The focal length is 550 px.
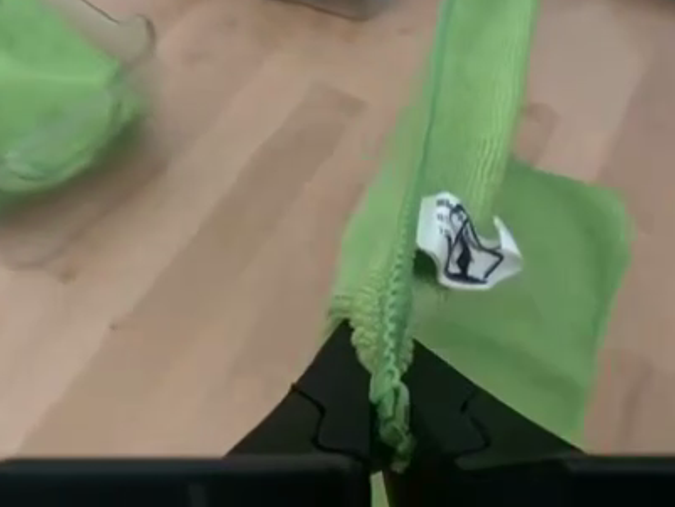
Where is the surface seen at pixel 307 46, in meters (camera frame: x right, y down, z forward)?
(-0.027, -0.181, 0.474)

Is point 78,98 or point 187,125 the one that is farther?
point 187,125

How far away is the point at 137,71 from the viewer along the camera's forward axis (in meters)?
0.444

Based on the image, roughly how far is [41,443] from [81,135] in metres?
0.195

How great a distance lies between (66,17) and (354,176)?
22.4 cm

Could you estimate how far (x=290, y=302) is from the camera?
359 mm

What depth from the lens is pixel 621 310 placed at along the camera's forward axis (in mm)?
375

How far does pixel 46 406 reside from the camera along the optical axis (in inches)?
12.40

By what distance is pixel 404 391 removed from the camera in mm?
77

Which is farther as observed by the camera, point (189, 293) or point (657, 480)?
point (189, 293)

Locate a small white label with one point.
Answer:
(465, 248)

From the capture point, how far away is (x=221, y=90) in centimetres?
44.3

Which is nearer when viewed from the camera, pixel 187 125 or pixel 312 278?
pixel 312 278

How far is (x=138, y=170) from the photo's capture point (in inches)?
15.71

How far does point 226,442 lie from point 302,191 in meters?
0.182

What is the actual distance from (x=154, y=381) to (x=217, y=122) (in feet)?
0.682

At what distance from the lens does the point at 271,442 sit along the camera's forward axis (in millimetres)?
61

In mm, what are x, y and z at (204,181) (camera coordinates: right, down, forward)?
(-98, -53, 399)
